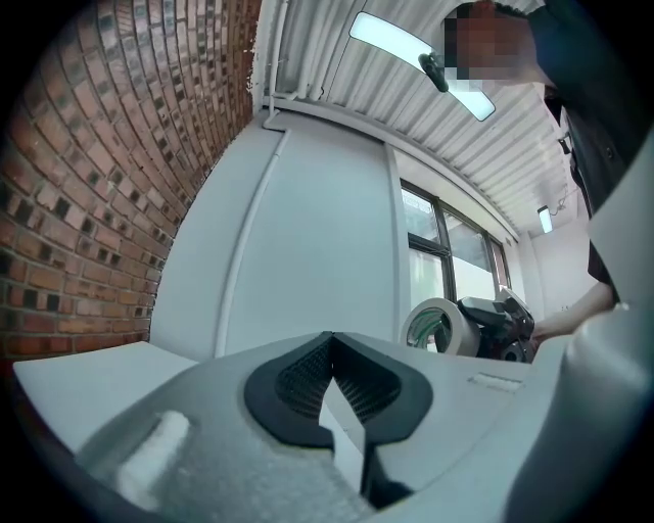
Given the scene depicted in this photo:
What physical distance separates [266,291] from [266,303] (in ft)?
0.187

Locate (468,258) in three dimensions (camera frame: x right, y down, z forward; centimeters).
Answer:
(202.2, 1.4, 178.2)

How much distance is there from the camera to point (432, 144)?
4.566ft

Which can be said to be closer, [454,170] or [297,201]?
[297,201]

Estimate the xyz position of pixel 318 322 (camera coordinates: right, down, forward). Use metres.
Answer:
(-0.049, 0.309, 0.707)

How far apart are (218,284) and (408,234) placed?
1533mm

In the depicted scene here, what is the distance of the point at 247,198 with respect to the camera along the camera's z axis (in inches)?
31.10

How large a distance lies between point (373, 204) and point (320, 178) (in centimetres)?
41.0

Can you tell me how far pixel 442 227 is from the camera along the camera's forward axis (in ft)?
5.442

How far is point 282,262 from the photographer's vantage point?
29.32 inches

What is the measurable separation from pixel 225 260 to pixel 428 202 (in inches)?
90.42

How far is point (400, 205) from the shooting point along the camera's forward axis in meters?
1.086

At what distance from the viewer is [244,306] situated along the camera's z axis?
2.087ft

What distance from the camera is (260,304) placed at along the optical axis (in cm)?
65.8

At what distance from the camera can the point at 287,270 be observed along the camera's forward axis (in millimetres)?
740

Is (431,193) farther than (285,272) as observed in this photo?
Yes

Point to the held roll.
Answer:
[440, 327]

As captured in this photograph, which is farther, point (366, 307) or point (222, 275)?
point (366, 307)
